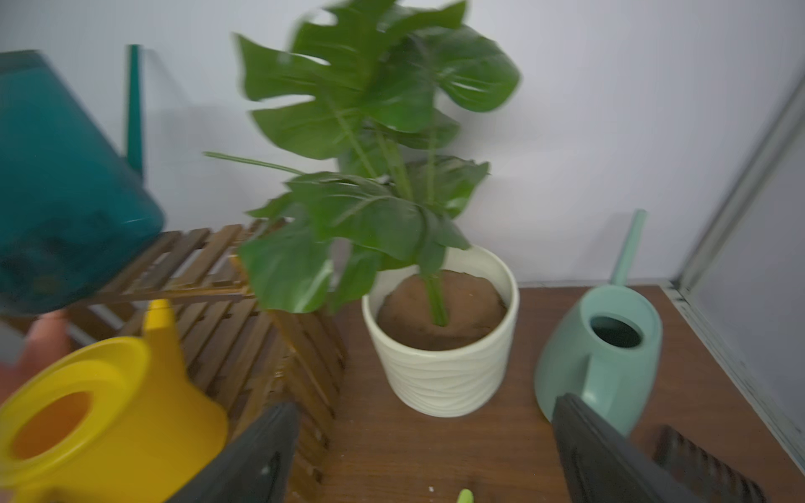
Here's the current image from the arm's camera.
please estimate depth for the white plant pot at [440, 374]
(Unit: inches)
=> Roughly 13.0 inches.
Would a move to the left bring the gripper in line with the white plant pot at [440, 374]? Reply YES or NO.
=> NO
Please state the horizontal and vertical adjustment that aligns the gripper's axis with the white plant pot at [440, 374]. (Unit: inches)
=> 1.2 inches to the right, then 7.0 inches down.
